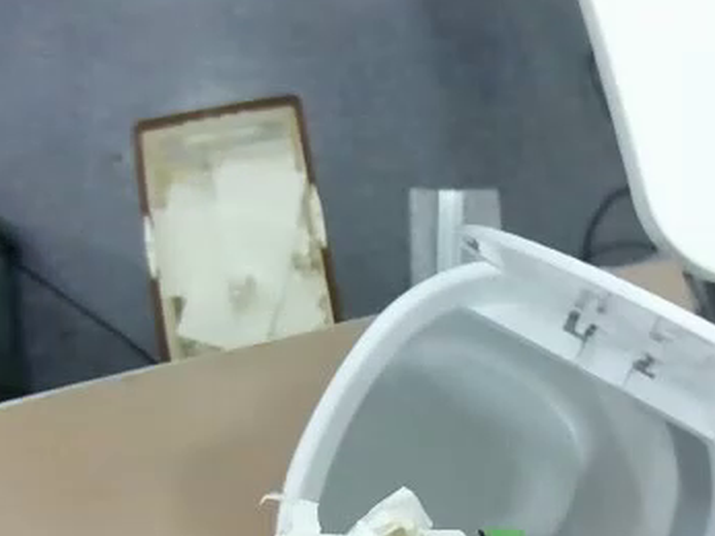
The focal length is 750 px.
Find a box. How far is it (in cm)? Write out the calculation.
Position in the image: (235, 225)
Endpoints: (145, 242), (322, 211)
Size in pixels = √((322 − 145)² + (242 − 211)²) = 180 px
Physical size ≈ 25.5 cm
Depth = focal length × physical size / size in pixels = 750 × 25.5 / 180 = 106.2 cm
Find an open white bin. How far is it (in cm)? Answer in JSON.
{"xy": [584, 452], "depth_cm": 26.6}
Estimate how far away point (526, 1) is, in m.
1.356
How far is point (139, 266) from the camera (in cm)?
118.0
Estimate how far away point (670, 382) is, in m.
0.209
